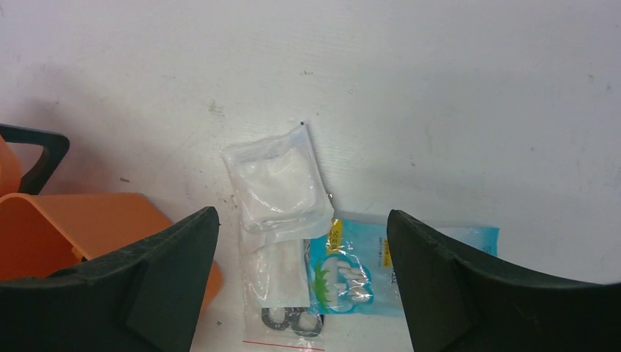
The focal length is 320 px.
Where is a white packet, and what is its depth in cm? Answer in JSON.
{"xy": [288, 210], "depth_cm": 31.0}
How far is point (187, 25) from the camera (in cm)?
33.8
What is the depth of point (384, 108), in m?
0.307
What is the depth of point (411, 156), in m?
0.303
